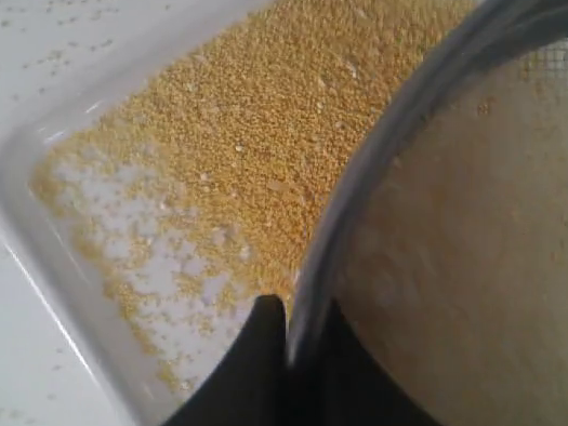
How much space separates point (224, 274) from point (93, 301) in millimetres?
53

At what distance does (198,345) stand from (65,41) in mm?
135

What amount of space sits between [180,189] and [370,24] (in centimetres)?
10.7

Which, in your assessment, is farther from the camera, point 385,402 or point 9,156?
point 9,156

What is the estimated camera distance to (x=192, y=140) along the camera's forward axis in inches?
8.58

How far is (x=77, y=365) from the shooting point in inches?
8.60

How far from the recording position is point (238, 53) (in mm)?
220

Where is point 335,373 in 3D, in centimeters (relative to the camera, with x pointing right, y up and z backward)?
(0.8, -2.5, -8.4)

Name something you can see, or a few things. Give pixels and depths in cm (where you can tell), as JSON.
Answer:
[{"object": "tray", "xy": [24, 201], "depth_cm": 21.2}, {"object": "ring wall", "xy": [379, 192]}, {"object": "mesh", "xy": [505, 271]}]

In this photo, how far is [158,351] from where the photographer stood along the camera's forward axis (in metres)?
0.221

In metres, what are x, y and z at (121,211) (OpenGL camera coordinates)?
(-0.066, 0.001, -0.217)

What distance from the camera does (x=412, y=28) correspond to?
8.97 inches

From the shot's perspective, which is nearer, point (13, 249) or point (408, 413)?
point (408, 413)

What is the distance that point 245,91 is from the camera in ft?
0.720

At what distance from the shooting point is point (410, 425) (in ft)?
0.231

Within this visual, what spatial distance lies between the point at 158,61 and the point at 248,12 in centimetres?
4.2

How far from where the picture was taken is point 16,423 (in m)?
0.215
